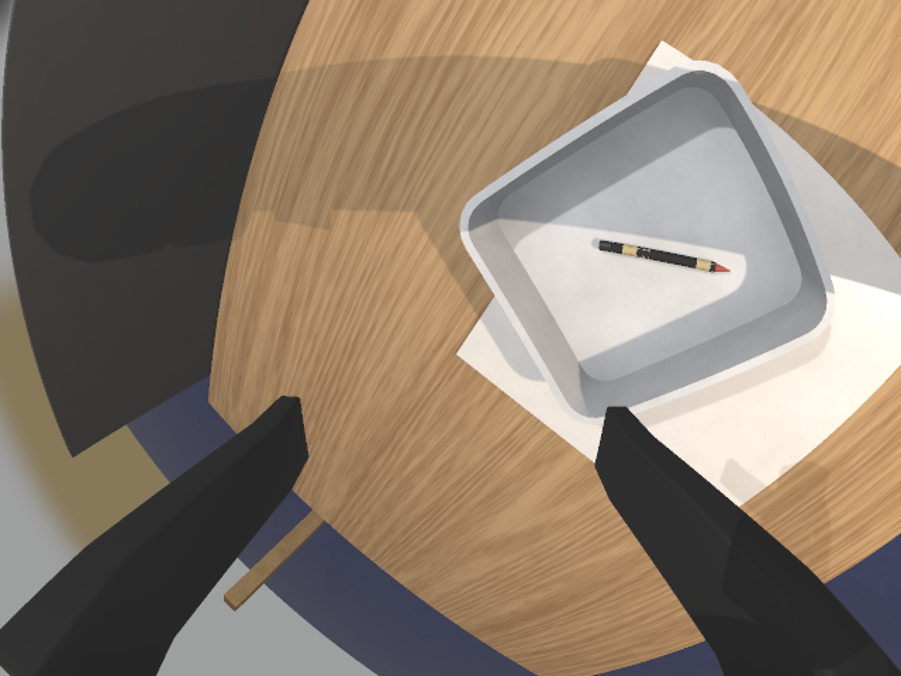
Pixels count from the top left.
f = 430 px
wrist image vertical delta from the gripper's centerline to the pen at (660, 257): 0.020 m up
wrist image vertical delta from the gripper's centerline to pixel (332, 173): 0.088 m up
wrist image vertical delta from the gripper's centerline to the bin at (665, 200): 0.066 m up
